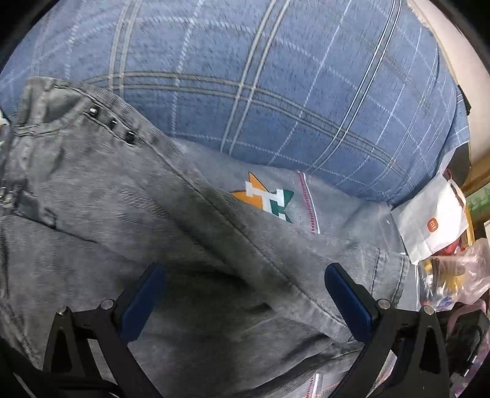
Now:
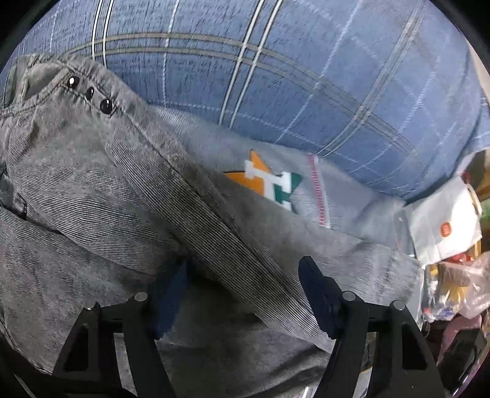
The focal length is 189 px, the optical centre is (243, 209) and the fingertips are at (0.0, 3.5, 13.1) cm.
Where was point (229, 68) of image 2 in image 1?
[229, 105]
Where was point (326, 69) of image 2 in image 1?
[308, 98]
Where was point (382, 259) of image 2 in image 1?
[371, 257]
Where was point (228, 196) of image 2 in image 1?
[239, 211]
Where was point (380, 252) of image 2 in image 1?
[369, 251]
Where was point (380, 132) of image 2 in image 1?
[358, 146]
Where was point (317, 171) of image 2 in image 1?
[306, 187]
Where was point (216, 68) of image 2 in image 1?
[218, 105]
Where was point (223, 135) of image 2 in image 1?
[226, 161]
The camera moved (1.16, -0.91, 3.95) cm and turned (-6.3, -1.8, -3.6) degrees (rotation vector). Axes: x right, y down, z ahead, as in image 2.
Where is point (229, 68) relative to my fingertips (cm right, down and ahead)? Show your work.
In image 1: (229, 105)
Lens distortion: too large to triangulate
Depth by eye ≈ 14.7 cm
Right of the camera ≈ -1.4 cm
Down from the camera ≈ -13.9 cm
From the fingertips = (right, down, depth) − fingertips = (-1.4, -13.9, 14.7) − (0.0, 3.5, 13.1) = (-1.4, -17.4, 1.6) cm
If I closed now, would that point be between the fingertips? no
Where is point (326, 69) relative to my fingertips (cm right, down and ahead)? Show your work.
In image 1: (308, 98)
Lens distortion: too large to triangulate
Depth by eye ≈ 14.3 cm
Right of the camera ≈ 8.7 cm
Down from the camera ≈ -14.8 cm
From the fingertips = (right, down, depth) − fingertips = (8.7, -14.8, 14.3) − (0.0, 3.5, 13.1) = (8.7, -18.3, 1.2) cm
If I closed now, would that point be between the fingertips? no
